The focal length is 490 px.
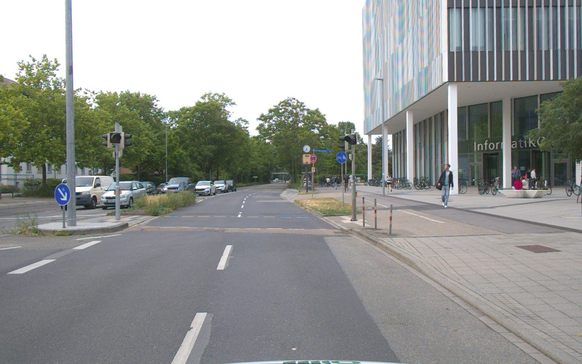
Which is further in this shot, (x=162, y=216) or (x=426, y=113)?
(x=426, y=113)

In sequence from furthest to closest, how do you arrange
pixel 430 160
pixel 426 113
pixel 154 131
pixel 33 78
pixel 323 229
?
1. pixel 154 131
2. pixel 430 160
3. pixel 426 113
4. pixel 33 78
5. pixel 323 229

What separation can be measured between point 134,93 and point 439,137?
1844 inches

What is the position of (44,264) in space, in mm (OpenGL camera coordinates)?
(-4693, -1526, -9130)

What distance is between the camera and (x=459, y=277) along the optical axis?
7644mm

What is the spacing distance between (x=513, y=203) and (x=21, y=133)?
33.5m

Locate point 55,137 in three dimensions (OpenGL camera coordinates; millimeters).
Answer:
(-21645, 3583, -44051)

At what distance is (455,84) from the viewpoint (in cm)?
3729

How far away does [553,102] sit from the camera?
2153 centimetres

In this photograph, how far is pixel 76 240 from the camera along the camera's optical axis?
41.5ft

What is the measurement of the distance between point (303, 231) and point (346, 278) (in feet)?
23.6

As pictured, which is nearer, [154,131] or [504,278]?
[504,278]

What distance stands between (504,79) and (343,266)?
32743 mm

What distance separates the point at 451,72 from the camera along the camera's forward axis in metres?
37.0

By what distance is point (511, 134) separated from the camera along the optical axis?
45.2 meters

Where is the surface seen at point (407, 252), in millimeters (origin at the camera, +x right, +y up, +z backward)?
(2265, -1415, -9934)

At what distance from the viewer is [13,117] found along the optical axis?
35.9m

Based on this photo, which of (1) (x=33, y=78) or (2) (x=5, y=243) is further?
(1) (x=33, y=78)

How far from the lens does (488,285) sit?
7.04 meters

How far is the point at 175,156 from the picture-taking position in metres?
65.7

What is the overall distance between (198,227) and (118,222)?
3517 mm

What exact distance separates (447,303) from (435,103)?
43668 mm

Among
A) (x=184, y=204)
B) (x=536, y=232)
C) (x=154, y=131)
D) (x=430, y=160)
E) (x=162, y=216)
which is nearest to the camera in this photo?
(x=536, y=232)
